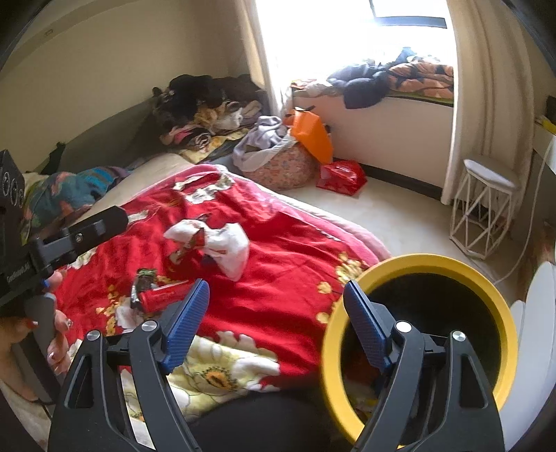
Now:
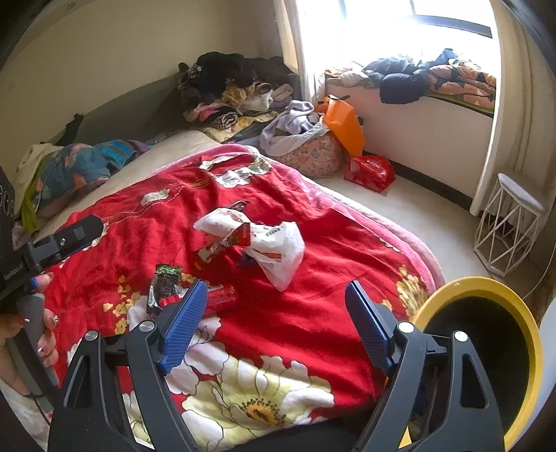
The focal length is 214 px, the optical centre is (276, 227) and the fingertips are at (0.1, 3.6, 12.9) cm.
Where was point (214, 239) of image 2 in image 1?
[180, 244]
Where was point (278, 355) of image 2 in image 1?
[229, 330]
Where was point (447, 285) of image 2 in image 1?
[383, 262]
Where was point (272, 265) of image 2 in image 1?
[220, 259]
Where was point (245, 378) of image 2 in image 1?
[203, 349]
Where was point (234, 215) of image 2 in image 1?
[194, 224]
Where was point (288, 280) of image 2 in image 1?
[239, 271]
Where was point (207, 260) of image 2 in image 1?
[177, 262]
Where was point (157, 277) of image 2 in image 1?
[138, 279]
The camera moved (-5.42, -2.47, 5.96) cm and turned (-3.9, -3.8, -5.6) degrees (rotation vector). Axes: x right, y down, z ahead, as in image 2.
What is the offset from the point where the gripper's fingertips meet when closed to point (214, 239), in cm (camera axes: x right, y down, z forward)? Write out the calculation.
Same point in image 1: (180, 244)
Lens distortion: too large to triangulate
Depth by eye ≈ 28.3 cm
Right of the camera ≈ -8.5 cm
Down from the camera ≈ 1.6 cm
Offset = (right, down, depth) - fingertips = (-8.5, 1.6, 28.3) - (0.1, 3.6, 12.9) = (-8.6, -2.0, 15.4) cm
Is that point where the fingertips would close? no
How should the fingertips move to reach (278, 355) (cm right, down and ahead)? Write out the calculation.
Same point in image 1: (229, 330)
Lens distortion: too large to triangulate
Depth by eye ≈ 18.9 cm
Right of the camera ≈ 0.2 cm
Down from the camera ≈ 12.9 cm
Offset = (right, down, depth) - fingertips = (0.2, 12.9, 18.9) - (0.1, 3.6, 12.9) = (0.1, 9.3, 6.0) cm
Is that point where the fingertips would close? no
